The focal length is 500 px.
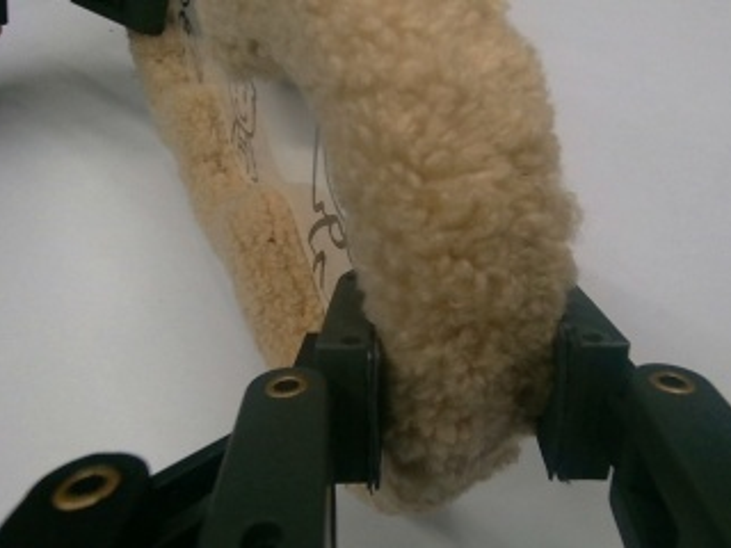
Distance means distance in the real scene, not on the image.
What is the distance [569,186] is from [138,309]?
183 mm

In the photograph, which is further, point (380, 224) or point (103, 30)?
point (103, 30)

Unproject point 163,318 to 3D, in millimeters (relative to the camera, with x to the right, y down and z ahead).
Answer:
(-76, 17, 194)

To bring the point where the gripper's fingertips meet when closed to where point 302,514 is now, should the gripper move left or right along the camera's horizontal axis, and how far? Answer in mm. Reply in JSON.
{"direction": "left", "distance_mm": 25}

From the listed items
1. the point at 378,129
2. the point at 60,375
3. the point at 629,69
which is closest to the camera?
the point at 378,129

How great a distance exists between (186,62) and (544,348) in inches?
8.65

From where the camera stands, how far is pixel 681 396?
64mm

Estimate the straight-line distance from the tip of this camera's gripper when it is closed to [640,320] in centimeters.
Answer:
9.3

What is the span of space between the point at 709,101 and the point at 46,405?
311mm

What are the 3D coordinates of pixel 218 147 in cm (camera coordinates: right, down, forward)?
(-6.2, -5.4, 21.8)

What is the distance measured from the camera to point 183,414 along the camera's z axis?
0.169 m

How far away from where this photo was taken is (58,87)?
31.9 cm

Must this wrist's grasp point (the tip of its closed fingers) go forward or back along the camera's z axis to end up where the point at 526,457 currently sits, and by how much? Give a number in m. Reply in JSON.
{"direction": "forward", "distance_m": 0.031}

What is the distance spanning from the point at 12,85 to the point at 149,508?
0.362 metres

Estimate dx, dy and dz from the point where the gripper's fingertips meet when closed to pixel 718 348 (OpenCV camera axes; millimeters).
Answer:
(97, 18, 41)

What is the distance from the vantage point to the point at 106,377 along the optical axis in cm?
18.2

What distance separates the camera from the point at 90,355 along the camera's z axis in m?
0.188

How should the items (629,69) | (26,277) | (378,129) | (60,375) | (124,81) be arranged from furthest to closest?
(124,81) → (629,69) → (26,277) → (60,375) → (378,129)

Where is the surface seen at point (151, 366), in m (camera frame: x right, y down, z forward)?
(-0.075, 0.033, 0.182)

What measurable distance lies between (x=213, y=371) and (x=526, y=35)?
0.258 metres

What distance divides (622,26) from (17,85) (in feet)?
1.229

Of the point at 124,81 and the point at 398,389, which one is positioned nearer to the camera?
the point at 398,389

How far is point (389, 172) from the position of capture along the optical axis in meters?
0.075

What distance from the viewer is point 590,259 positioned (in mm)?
182

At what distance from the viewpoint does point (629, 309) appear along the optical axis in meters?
0.167

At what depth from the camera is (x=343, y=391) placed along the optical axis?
0.076m

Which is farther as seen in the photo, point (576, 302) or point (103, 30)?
point (103, 30)
